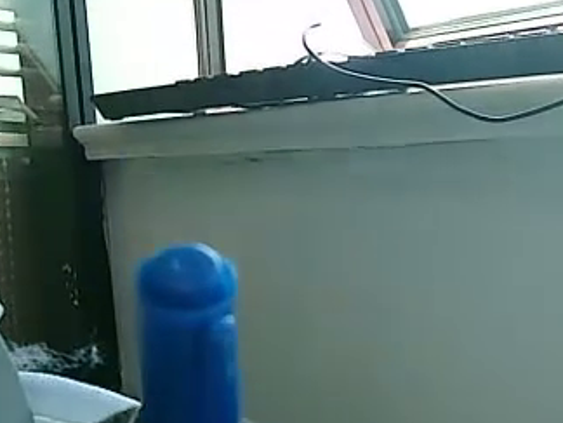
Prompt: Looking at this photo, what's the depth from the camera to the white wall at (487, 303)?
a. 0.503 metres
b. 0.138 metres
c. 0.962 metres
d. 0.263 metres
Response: a

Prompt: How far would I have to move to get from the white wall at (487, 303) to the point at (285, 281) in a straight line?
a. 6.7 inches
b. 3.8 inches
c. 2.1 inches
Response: a

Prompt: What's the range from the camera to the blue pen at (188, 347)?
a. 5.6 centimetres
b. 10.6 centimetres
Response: b

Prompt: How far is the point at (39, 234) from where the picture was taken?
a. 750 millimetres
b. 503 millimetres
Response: a

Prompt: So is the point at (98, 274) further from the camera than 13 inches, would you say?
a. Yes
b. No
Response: a

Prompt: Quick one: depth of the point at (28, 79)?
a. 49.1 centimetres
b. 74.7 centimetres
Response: b

